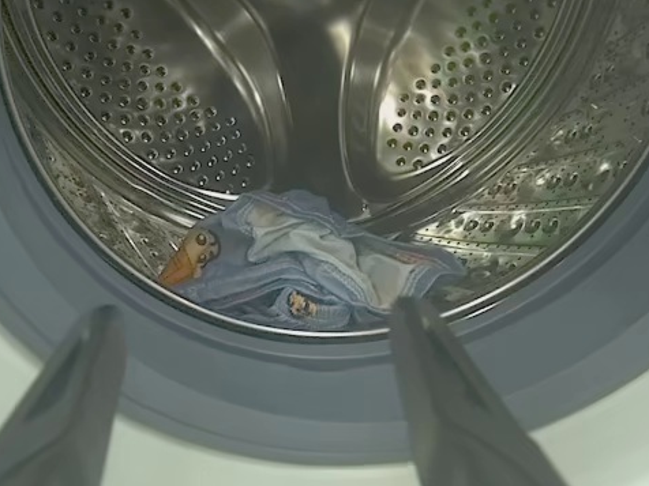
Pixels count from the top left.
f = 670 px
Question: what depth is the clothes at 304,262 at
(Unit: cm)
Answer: 39.8

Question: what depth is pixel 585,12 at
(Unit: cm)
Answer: 57.0

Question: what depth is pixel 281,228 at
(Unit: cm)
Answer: 41.1

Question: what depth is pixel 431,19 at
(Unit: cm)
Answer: 56.9

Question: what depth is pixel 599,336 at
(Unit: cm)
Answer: 29.7

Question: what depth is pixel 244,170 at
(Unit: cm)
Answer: 62.1

